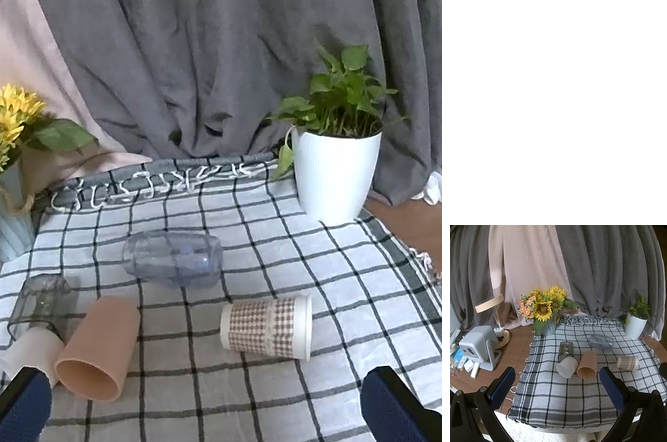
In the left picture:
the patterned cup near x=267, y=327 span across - 6.0 cm
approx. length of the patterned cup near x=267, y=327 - 9.5 cm
